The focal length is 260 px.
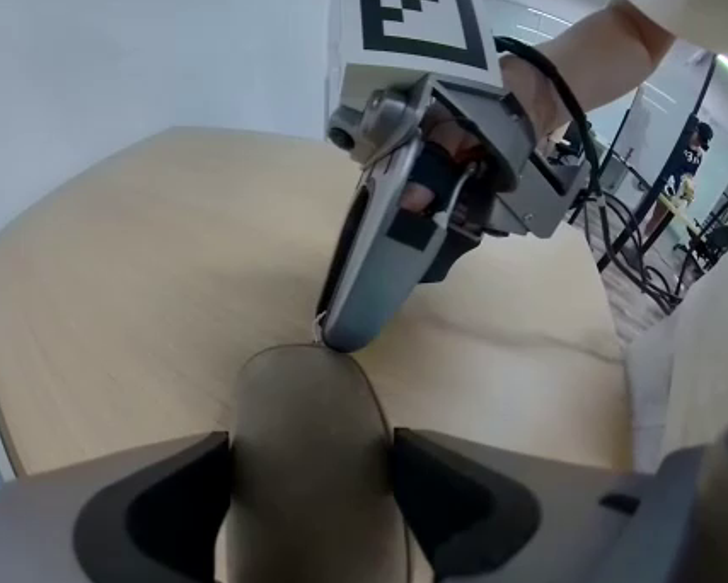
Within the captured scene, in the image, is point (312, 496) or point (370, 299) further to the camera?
point (370, 299)

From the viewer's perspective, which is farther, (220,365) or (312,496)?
(220,365)

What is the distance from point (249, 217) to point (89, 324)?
0.194 m

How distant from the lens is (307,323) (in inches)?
7.21

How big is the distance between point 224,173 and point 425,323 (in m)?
0.349

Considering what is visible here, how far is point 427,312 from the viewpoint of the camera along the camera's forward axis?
0.690 feet

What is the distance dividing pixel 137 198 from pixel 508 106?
43.0 cm

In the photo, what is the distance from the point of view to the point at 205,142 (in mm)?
424

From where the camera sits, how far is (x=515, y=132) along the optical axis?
0.344 ft

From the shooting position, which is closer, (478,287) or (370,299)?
(370,299)

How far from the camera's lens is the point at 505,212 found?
0.140 m

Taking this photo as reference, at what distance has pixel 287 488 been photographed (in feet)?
0.209

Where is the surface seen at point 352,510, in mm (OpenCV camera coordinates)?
(-1, 68, 64)

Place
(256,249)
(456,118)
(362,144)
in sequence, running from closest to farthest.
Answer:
(456,118)
(362,144)
(256,249)

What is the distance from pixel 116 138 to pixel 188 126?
0.185m

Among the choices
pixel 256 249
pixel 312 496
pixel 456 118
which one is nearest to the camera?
pixel 312 496

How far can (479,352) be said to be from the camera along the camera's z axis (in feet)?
0.645

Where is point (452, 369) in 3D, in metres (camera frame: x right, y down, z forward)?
(0.065, 0.055, 0.181)

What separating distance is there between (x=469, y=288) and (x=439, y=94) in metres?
0.177

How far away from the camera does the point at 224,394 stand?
0.136m

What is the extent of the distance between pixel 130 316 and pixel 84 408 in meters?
0.083

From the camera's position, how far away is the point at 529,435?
0.502 ft

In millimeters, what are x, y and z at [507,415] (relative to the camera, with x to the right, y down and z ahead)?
(103, 84, 164)
